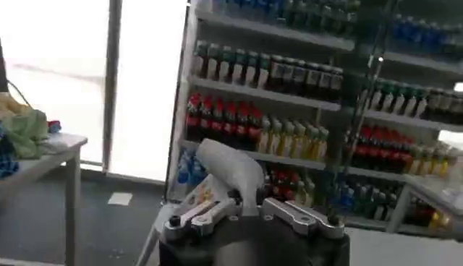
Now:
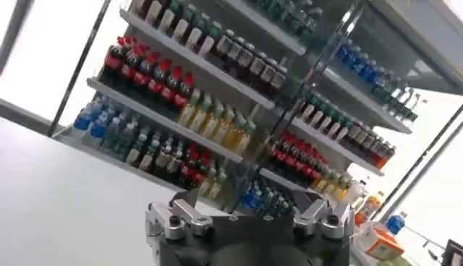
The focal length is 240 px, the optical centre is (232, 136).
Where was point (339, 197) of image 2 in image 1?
[441, 173]
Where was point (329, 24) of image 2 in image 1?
[369, 9]
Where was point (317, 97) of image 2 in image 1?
[381, 82]
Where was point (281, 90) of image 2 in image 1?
[342, 89]
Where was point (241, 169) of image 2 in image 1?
[326, 174]
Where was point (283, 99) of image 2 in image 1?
[348, 97]
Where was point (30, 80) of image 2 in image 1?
[127, 151]
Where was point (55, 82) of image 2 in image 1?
[145, 146]
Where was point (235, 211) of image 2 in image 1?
hidden
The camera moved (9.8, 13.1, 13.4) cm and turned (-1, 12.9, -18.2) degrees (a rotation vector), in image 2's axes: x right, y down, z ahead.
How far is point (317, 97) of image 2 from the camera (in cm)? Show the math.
Same point in image 1: (381, 82)
Lens distortion: small
With the camera's turn undone = (381, 82) rotated by (1, -12.9, 18.2) degrees = (324, 120)
Parallax in y = 120 - 97 = 23 px
Pixels from centre = 120 - 136 = -16 px
Depth = (focal length * move down - pixels from centre * move ahead) / parallax = (240 * 13.1 - (-16) * 13.4) / 23 = (3144 - (-214.4)) / 23 = 3358.4 / 23 = 146.0 cm
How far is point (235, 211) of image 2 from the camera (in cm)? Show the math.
Same point in image 1: hidden, so can't triangulate
Estimated depth ~ 147.0 cm
